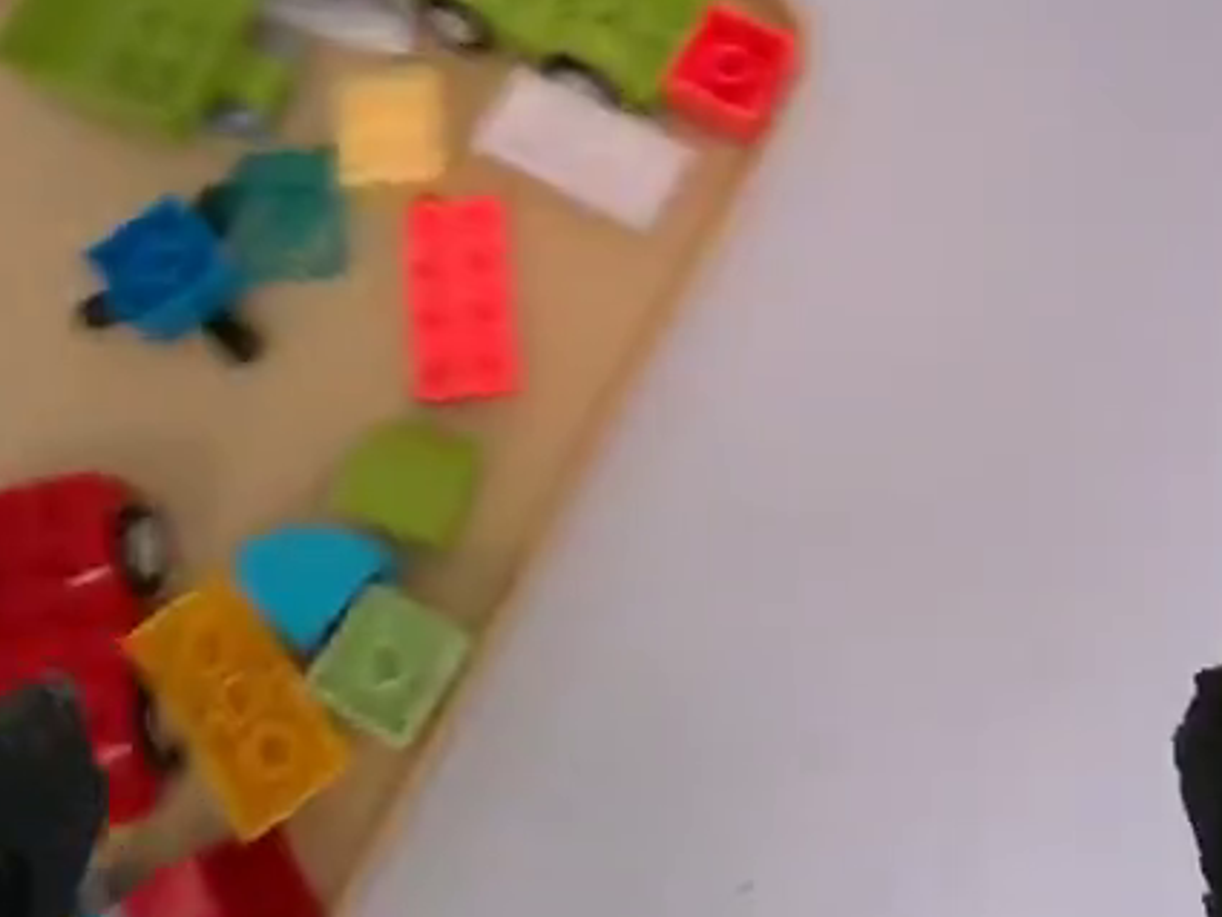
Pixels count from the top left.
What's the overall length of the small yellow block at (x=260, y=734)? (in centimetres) About 6.4 centimetres
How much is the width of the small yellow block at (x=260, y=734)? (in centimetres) About 3.4 centimetres
